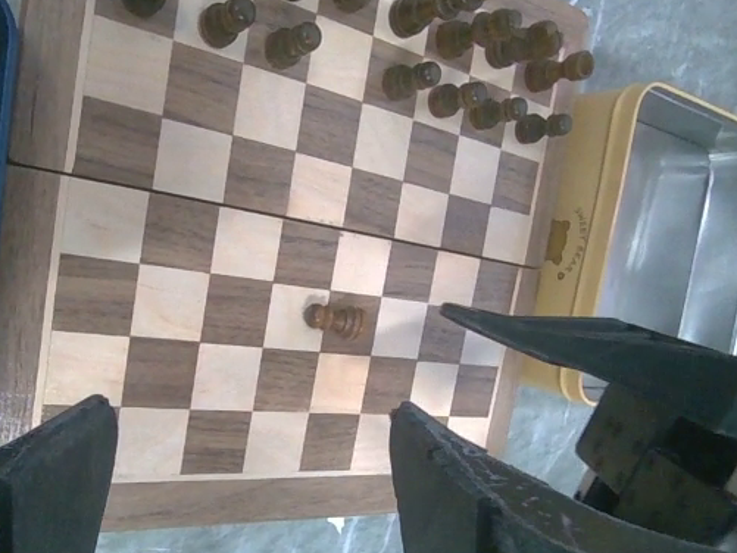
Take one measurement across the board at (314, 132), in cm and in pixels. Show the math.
Actual span ≈ 9.2 cm
Endpoints: (298, 217), (339, 11)
Apparent span = sqrt((339 - 298)^2 + (217 - 11)^2) = 210 px
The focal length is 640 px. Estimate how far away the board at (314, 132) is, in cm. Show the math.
Depth = focal length * actual span / apparent span = 640 * 9.2 / 210 = 28.0 cm
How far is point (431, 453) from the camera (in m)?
0.109
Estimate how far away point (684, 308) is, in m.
0.482
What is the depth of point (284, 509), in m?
0.310
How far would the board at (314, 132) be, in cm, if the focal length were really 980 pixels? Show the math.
Depth = focal length * actual span / apparent span = 980 * 9.2 / 210 = 42.9 cm
